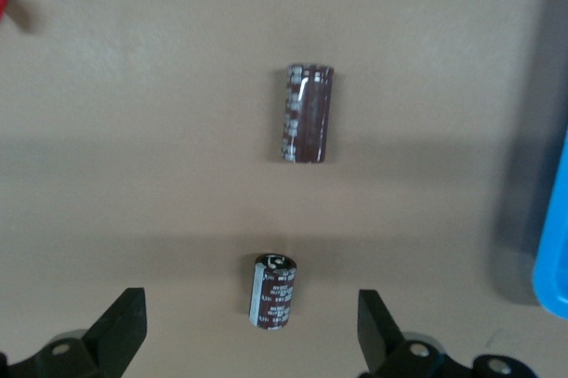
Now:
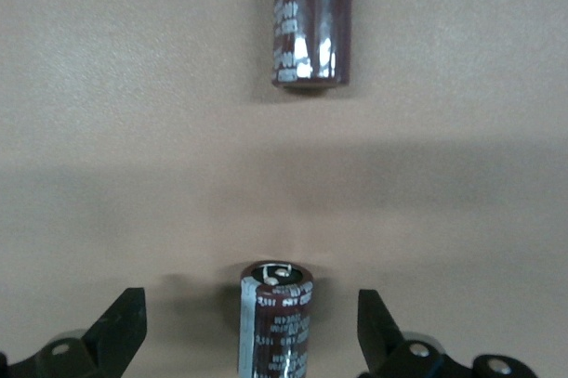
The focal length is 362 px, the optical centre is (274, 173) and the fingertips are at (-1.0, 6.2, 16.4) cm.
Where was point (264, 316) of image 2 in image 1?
[267, 285]
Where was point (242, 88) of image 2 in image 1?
[262, 153]
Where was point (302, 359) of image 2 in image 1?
[287, 310]
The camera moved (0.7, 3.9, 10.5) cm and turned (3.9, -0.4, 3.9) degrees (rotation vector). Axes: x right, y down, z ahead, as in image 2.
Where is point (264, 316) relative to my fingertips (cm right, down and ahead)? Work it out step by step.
Match in image 1: (267, 285)
Lens distortion: small, but the point shifts too little to triangulate reliably
Depth ≈ 13.6 cm
Right of the camera = (x − centre x) × depth / focal length = (264 − 274) × 13.6 / 362 = -0.4 cm
Down from the camera = (y − centre y) × depth / focal length = (316 − 173) × 13.6 / 362 = 5.4 cm
Offset = (right, down, depth) − fingertips = (-0.4, 5.4, 13.6) − (-1.0, 6.2, 16.4) = (0.6, -0.8, -2.8) cm
Between the fingers? maybe
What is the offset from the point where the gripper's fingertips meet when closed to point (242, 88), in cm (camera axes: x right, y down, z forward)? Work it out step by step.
Match in image 1: (262, 153)
Lens distortion: small
Corrected for the turn = (262, 153) rotated by (-3.9, 0.4, -3.9) degrees = (264, 178)
Shift in y = 178 − 88 = 90 px
Pixels from centre = 178 − 173 = 5 px
Depth = (focal length × move down − pixels from centre × move ahead) / shift = (362 × 3.9 − 5 × 10.5) / 90 = (1411.8 − 52.5) / 90 = 1359.3 / 90 = 15.1 cm
Right of the camera = (x − centre x) × depth / focal length = (242 − 274) × 15.1 / 362 = -1.3 cm
Down from the camera = (y − centre y) × depth / focal length = (88 − 173) × 15.1 / 362 = -3.5 cm
Offset = (right, down, depth) − fingertips = (-1.3, -3.5, 15.1) − (-1.0, 6.2, 16.4) = (-0.3, -9.7, -1.3) cm
Between the fingers? no
